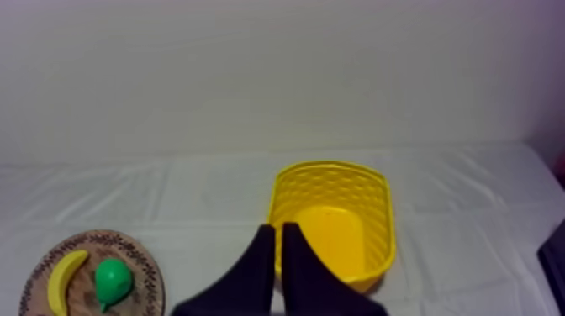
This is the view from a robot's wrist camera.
At what distance from the camera does the spot at (38, 192) appear in millimetres?
621 mm
Guess how far the spot at (477, 74) is from the lens. Report lengths in millimetres.
619 mm
How much distance separates the camera from the spot at (50, 39) in millimetres?
506 mm
Is the spot at (71, 238) more in the foreground than the spot at (211, 150)?
yep
What is the distance between the camera and the spot at (161, 123) in millimetres?
654 mm
I'd like the distance from the camera to the spot at (493, 65). Report lengths in millimetres.
605 mm
